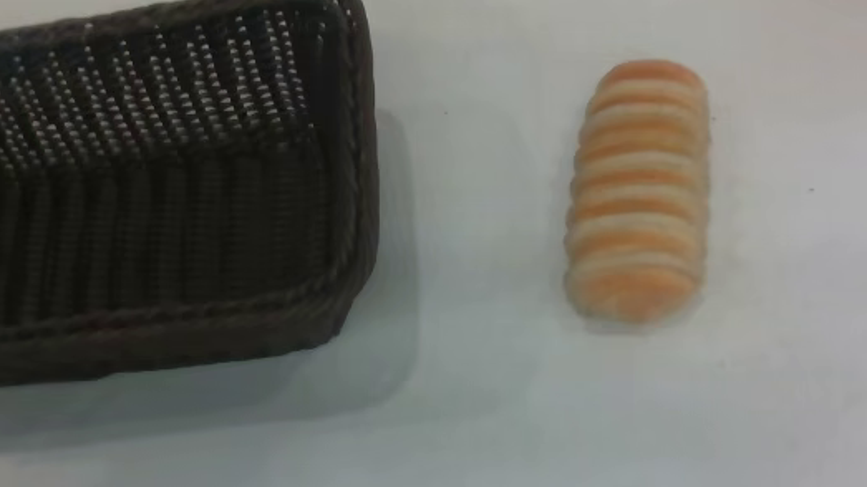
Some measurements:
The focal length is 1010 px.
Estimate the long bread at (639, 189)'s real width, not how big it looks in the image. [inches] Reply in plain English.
A grasp on the long bread at (639, 189) requires a jaw opening of about 2.5 inches.
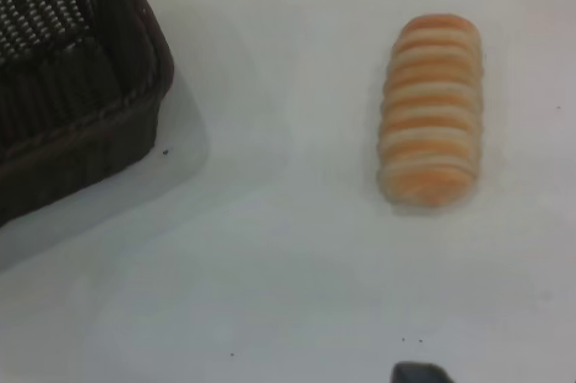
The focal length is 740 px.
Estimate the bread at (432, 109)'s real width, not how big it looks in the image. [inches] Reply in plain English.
A grasp on the bread at (432, 109) requires a jaw opening of about 2.5 inches.
